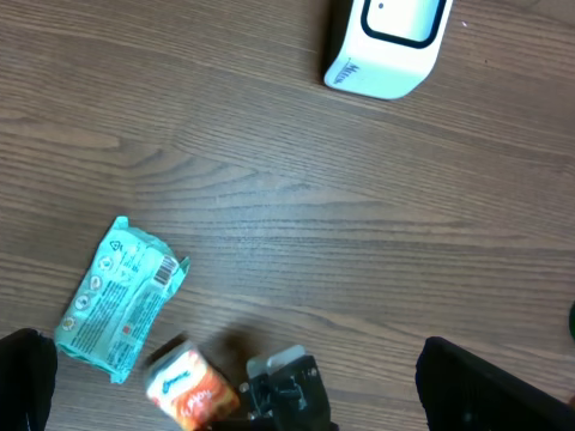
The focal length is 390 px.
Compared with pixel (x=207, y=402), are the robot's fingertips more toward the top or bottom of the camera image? top
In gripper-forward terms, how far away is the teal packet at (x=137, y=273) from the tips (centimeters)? 20.7
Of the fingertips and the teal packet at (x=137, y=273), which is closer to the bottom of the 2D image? the fingertips
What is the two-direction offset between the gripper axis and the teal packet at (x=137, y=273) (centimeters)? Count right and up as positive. -8.1, -11.8
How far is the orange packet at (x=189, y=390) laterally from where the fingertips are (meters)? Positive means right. -0.036
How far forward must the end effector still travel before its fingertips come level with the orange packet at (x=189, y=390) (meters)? 0.158
